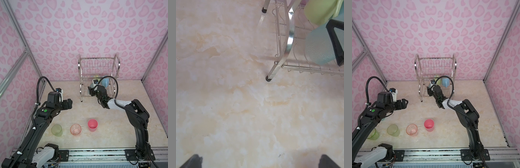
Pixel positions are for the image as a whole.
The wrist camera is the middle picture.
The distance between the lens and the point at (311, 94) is 39.1cm.
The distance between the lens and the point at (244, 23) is 40.6cm.
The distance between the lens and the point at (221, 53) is 35.3cm.
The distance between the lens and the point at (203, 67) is 32.7cm.
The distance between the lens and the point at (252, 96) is 33.8cm.
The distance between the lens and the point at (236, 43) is 37.6cm.
